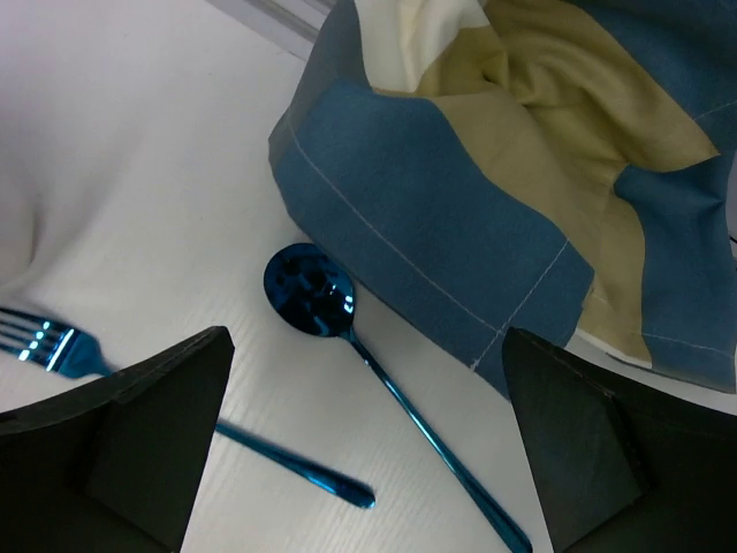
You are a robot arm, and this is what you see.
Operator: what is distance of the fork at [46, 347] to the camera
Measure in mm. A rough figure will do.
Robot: about 220 millimeters
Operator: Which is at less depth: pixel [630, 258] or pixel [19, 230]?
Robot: pixel [19, 230]
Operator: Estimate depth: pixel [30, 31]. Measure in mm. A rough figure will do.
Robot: about 235 millimeters
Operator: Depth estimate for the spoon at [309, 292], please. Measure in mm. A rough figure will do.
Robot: about 236 millimeters
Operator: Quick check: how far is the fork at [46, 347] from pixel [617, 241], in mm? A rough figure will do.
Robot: about 317 millimeters
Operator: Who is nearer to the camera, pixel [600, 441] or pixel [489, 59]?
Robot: pixel [600, 441]
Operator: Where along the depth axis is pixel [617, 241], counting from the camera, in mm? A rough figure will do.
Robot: about 270 millimeters
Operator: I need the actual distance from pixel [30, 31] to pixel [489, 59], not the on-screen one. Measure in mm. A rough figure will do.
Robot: about 245 millimeters
